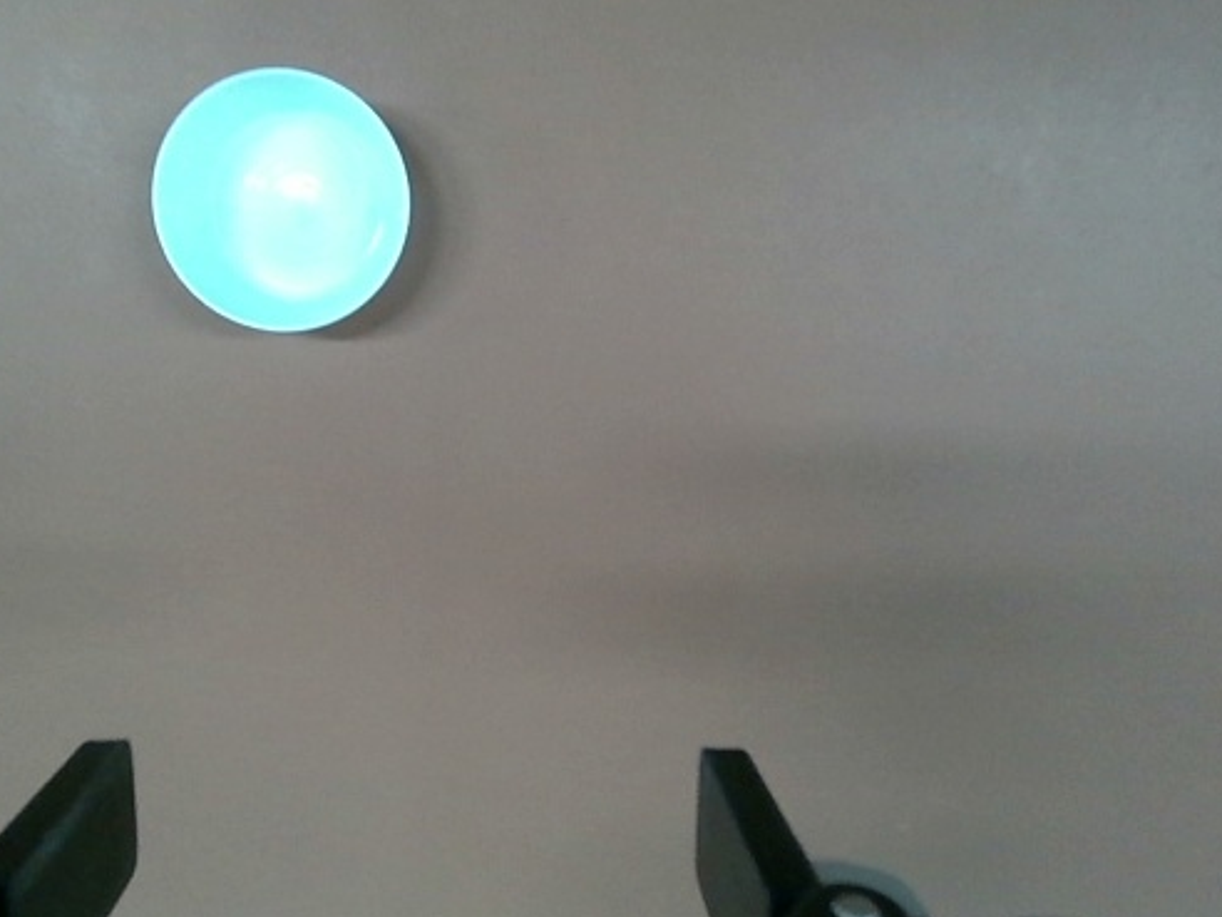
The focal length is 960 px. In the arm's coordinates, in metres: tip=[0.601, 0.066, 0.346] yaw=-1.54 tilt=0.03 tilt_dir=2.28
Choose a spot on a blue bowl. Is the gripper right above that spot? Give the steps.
Blue bowl: pixel (281, 200)
Going straight down, the gripper lands at: (476, 444)
Gap right in the picture ≈ -0.097 m
Gap up in the picture ≈ 0.127 m
Picture right, in the arm's axes = (cos(yaw), sin(yaw)) = (cos(-1.54), sin(-1.54)) = (0.031, -1.000)
Picture up, in the arm's axes = (-sin(yaw), cos(yaw)) = (1.000, 0.031)
Move = gap right × picture right + gap up × picture up = -0.097 × (0.031, -1.000) + 0.127 × (1.000, 0.031) = (0.124, 0.101) m
New position = tip + move = (0.601, 0.066) + (0.124, 0.101) = (0.725, 0.167) m
Distance to move = √(0.124² + 0.101²) = 0.160 m
Lined up (within 0.02 m)? 0.160 ≥ 0.02, so no
